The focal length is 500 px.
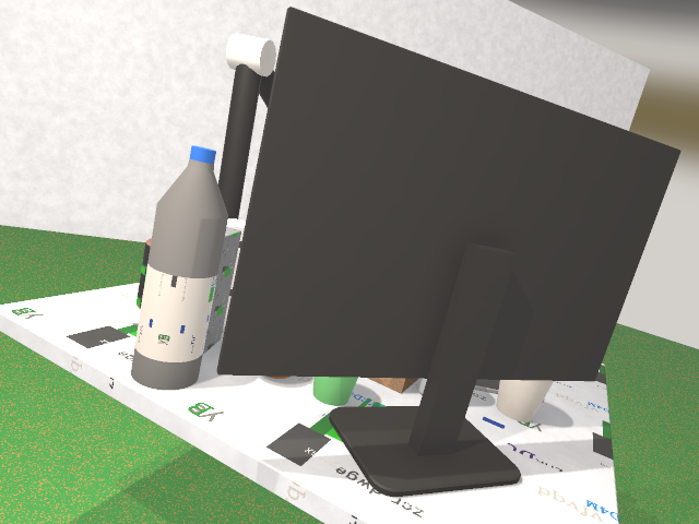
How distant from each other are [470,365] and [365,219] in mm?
231

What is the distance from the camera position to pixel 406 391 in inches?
31.90

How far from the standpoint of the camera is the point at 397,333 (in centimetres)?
58.2

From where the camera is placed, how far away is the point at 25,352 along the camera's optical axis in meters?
1.81

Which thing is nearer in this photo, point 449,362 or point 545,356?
point 449,362

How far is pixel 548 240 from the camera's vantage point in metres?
0.64

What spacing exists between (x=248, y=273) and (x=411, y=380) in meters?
0.44

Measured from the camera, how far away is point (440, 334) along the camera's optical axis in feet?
1.99

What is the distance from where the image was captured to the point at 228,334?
498 mm

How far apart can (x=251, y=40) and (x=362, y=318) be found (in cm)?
68.1

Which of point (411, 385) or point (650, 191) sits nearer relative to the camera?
point (650, 191)

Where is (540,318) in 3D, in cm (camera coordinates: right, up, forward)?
(25.7, -7.6, 67.1)

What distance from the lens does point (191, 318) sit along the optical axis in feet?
2.08

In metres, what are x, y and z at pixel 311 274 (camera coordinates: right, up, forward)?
(-0.039, -0.013, 0.515)

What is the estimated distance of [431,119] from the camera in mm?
518

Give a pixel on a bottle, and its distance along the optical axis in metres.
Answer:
[180,277], 0.611 metres

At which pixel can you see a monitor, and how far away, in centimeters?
[424, 241], 55.9 centimeters

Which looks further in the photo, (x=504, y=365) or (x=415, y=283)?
(x=504, y=365)

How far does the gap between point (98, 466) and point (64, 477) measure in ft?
0.28
